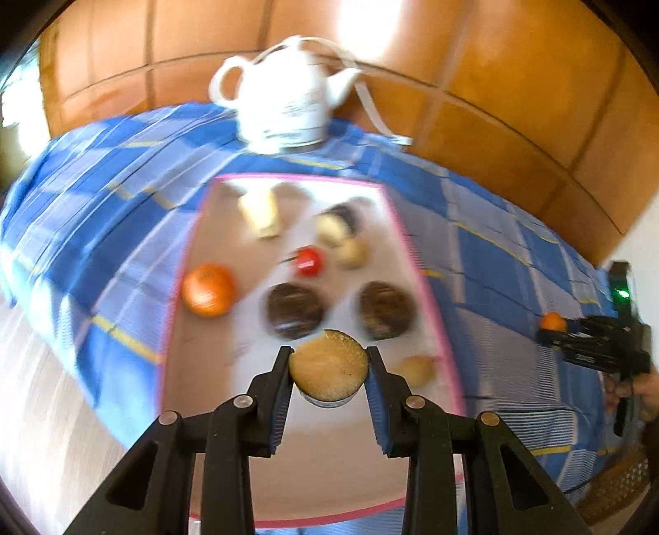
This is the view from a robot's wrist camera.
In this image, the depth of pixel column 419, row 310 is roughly 0.194 meters.
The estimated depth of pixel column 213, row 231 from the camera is 0.223 meters.
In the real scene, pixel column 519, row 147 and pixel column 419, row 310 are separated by 0.515 meters, point to point.
